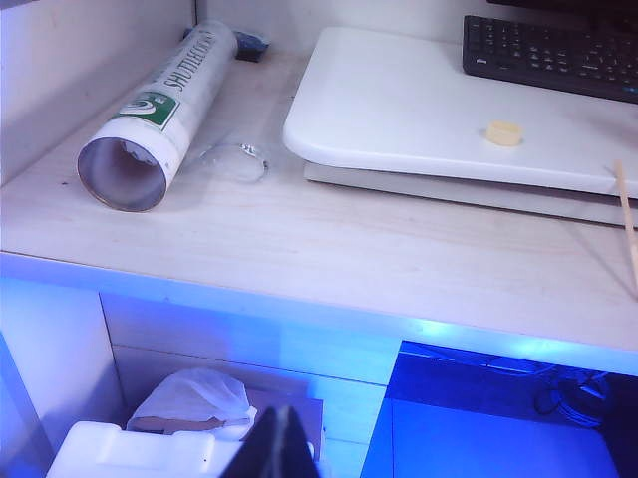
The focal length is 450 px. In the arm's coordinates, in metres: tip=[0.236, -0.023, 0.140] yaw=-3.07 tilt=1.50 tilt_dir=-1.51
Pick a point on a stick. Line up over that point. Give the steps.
Stick: pixel (621, 183)
Spot straight below the gripper: below the image
Gap right in the image: about 0.286 m
Gap up in the image: about 0.321 m
Image right, in the arm's axes = (cos(yaw), sin(yaw)) = (cos(-3.07), sin(-3.07)) = (-0.997, -0.072)
Image up, in the arm's axes = (-sin(yaw), cos(yaw)) = (0.072, -0.997)
Move = gap right * image right + gap up * image up = 0.286 * (-0.997, -0.072) + 0.321 * (0.072, -0.997) = (-0.262, -0.341) m
New position = tip + move = (0.236, -0.023) + (-0.262, -0.341) = (-0.026, -0.364) m
Length of the move = sqrt((-0.262)^2 + (-0.341)^2) = 0.430 m
Lined up to begin with (within 0.02 m)? 0.430 >= 0.02, so no
